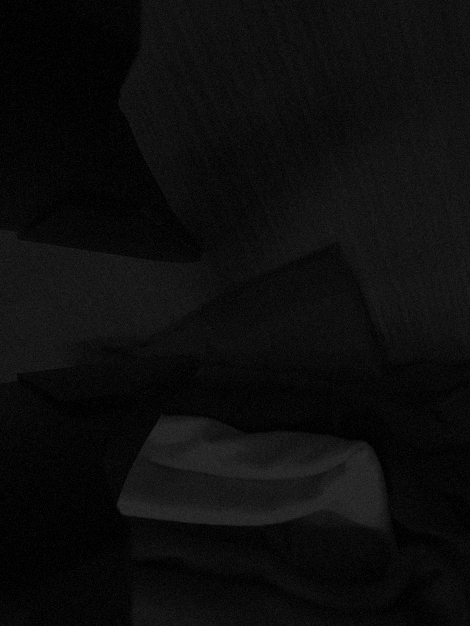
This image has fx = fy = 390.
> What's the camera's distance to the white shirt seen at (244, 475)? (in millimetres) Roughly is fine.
134 millimetres.
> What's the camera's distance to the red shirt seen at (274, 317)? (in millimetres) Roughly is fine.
150 millimetres.
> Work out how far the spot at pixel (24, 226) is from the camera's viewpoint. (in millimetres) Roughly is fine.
98 millimetres.
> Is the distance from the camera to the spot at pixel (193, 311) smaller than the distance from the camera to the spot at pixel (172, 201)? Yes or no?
No.
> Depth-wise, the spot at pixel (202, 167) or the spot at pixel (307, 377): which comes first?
The spot at pixel (202, 167).
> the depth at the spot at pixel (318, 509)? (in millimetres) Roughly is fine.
117 millimetres.
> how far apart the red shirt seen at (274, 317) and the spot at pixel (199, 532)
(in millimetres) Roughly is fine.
84 millimetres.
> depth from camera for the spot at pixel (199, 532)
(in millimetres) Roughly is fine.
140 millimetres.
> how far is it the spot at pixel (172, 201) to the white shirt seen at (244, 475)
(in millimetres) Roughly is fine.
102 millimetres.
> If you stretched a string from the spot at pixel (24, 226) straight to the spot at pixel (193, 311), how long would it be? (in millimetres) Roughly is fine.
82 millimetres.
